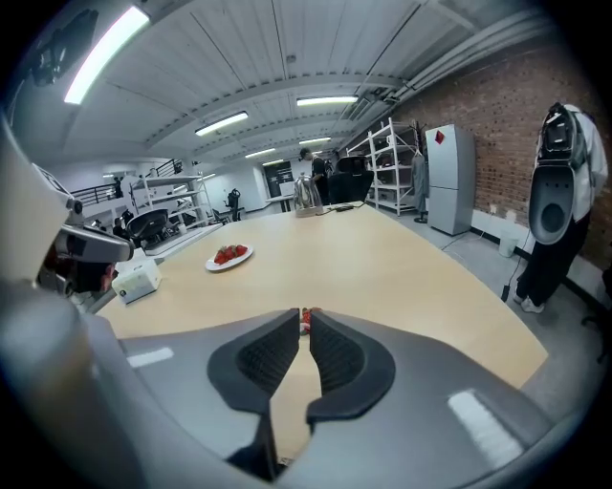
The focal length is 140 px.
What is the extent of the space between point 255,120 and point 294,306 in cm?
445.5

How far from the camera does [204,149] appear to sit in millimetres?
3512

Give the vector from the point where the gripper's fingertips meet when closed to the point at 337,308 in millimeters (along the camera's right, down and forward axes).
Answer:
(50, 45, 82)

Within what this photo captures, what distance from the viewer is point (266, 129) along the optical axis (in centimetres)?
351.1

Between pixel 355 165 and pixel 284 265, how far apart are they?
122.8cm

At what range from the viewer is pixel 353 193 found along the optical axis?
135.6 centimetres

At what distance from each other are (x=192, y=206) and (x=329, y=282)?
4.540 m

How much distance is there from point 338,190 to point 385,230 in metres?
1.023

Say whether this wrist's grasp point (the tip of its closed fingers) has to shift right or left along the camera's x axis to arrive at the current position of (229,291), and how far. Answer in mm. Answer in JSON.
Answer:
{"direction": "left", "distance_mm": 146}

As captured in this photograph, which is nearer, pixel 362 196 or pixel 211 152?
pixel 362 196

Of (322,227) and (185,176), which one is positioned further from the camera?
(185,176)

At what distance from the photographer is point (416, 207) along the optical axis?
2.200 meters

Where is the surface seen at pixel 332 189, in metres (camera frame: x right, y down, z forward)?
(0.251, -0.478, 1.337)

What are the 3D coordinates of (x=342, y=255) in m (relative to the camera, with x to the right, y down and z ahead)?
(0.084, 0.037, 0.323)

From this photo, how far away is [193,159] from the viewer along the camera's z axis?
372.7cm

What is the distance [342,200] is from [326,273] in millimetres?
1266

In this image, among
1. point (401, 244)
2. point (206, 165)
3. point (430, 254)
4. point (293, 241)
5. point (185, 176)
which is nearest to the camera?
point (430, 254)

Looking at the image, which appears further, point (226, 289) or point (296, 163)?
point (296, 163)

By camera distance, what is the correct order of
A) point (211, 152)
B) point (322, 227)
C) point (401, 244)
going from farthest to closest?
point (211, 152) → point (322, 227) → point (401, 244)

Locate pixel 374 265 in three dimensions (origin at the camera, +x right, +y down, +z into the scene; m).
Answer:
(0.132, 0.052, 0.263)

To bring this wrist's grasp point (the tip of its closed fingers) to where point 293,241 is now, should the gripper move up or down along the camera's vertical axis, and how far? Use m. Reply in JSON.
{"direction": "up", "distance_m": 0.047}

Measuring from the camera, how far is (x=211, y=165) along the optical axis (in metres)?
4.424

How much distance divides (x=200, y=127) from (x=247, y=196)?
2.720 m

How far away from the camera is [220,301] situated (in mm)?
237

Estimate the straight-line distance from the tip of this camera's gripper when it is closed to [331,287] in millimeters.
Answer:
140

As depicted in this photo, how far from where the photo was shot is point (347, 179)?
1.239m

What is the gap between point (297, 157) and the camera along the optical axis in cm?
467.2
